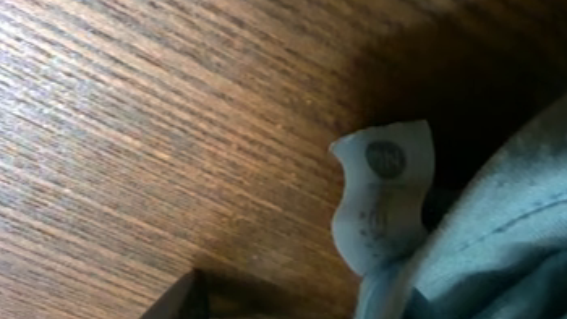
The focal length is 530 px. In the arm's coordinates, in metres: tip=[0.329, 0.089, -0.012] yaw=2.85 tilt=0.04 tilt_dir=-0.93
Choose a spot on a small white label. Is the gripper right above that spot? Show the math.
Small white label: at (378, 185)
Where the gripper would land: (294, 290)
Offset right in the picture ≈ 0.013 m
Offset up in the picture ≈ 0.025 m
Picture right, in the arm's axes = (cos(yaw), sin(yaw)) = (cos(2.85), sin(2.85)) = (-0.958, 0.287)
Picture up, in the arm's axes = (-sin(yaw), cos(yaw)) = (-0.287, -0.958)
Move = offset right × picture right + offset up × picture up = 0.013 × (-0.958, 0.287) + 0.025 × (-0.287, -0.958) = (-0.020, -0.020) m
New position = tip + move = (0.329, 0.089) + (-0.020, -0.020) = (0.309, 0.069) m
Distance to move = √((-0.020)² + (-0.020)²) = 0.028 m
Lined up (within 0.02 m)? 0.028 ≥ 0.02, so no
